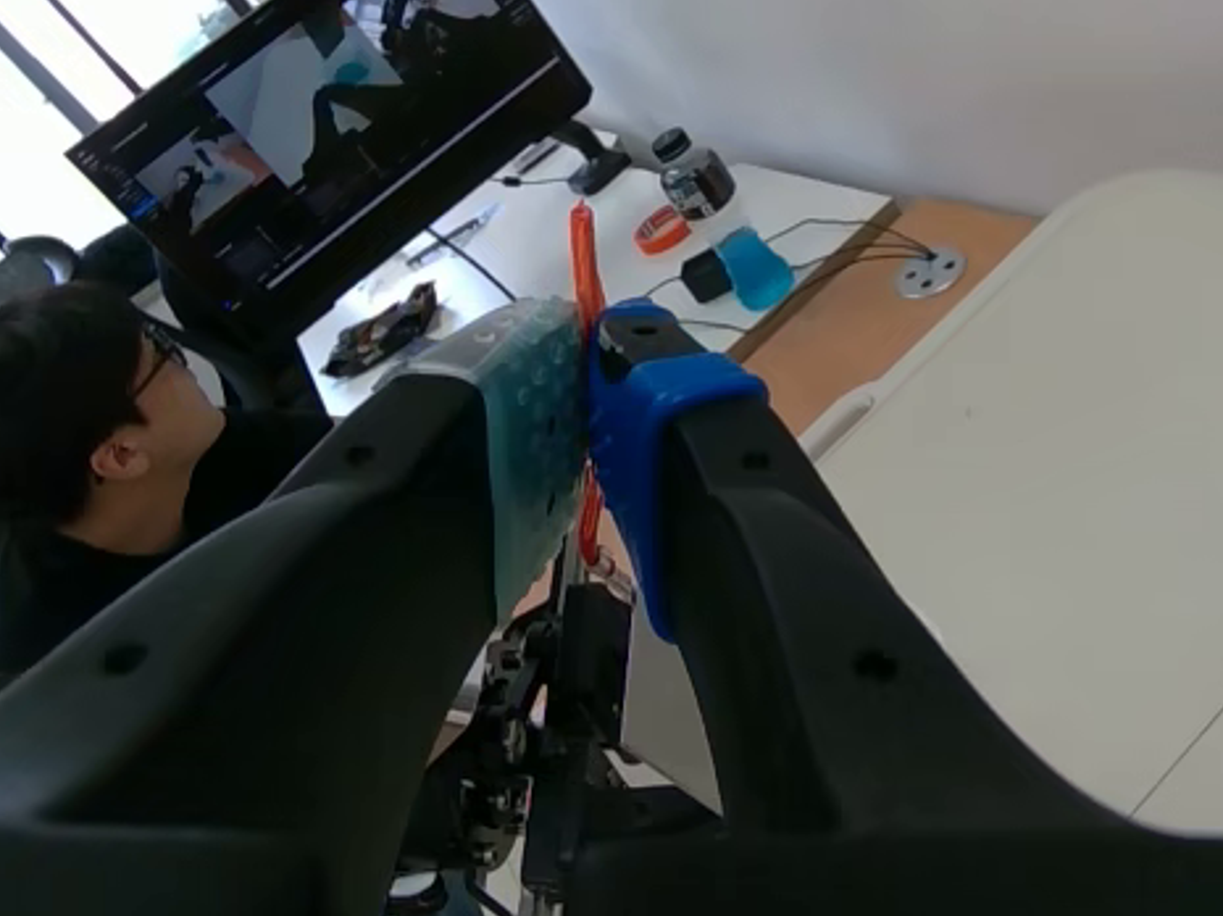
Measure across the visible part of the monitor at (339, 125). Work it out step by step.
Physical size ≈ 35.9 cm
Endpoints: (254, 14), (419, 230)
Apparent size = √((419 − 254)² + (230 − 14)²) = 272 px
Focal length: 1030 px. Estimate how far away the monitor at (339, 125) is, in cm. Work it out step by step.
Distance = focal length × physical size / apparent size = 1030 × 35.9 / 272 = 135.9 cm
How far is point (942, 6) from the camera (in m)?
0.92
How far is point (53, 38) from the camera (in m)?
3.09
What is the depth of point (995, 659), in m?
0.44
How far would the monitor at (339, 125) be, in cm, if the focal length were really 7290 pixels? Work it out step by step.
Distance = focal length × physical size / apparent size = 7290 × 35.9 / 272 = 962.2 cm
